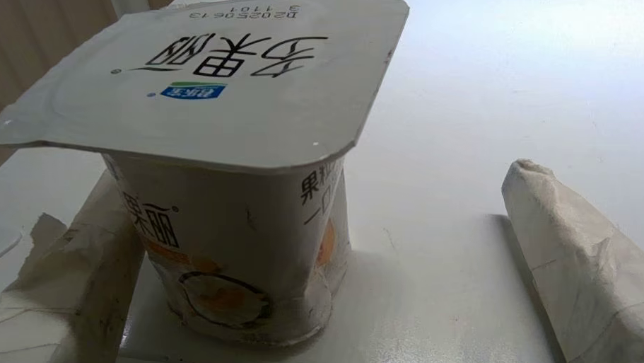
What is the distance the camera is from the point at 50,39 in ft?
2.29

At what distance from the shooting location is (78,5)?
0.65 m

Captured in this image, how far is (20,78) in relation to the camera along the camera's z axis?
0.76m

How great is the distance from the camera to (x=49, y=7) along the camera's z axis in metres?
0.66
